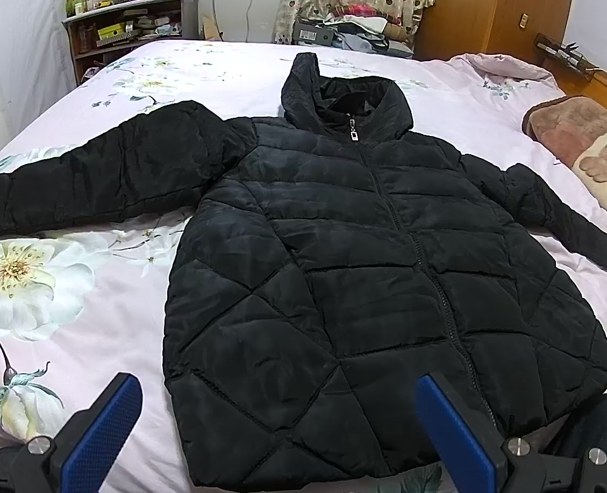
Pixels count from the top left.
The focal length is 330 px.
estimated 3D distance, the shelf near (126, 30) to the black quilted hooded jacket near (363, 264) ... 1.831m.
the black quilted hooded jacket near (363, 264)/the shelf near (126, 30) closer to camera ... The black quilted hooded jacket.
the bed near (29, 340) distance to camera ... 0.205m.
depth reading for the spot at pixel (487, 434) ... 0.069m.
